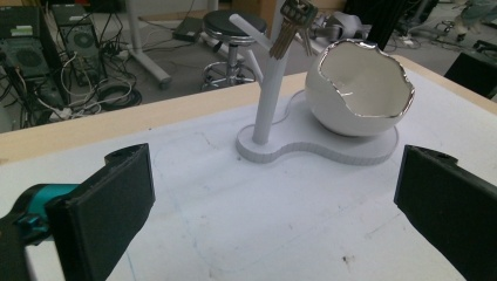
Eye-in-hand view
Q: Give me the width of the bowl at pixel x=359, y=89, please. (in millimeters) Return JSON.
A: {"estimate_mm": 125}
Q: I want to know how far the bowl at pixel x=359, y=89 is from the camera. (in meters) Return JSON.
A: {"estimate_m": 0.378}
